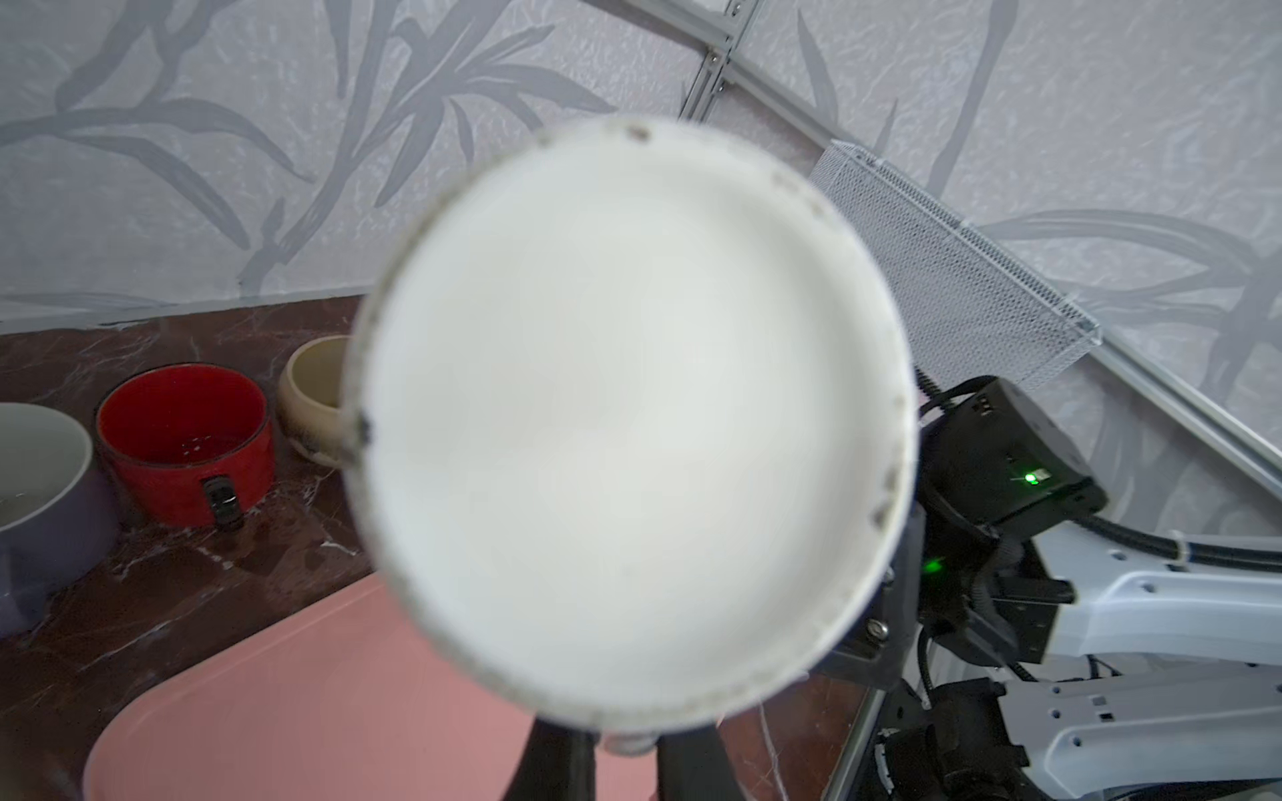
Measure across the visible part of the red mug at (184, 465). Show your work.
Actual span ≈ 11.3 cm
Endpoints: (184, 364), (184, 526)
Span in pixels = 526 - 364 = 162 px
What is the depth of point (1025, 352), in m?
0.539
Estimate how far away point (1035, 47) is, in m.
0.497
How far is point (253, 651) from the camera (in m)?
0.312
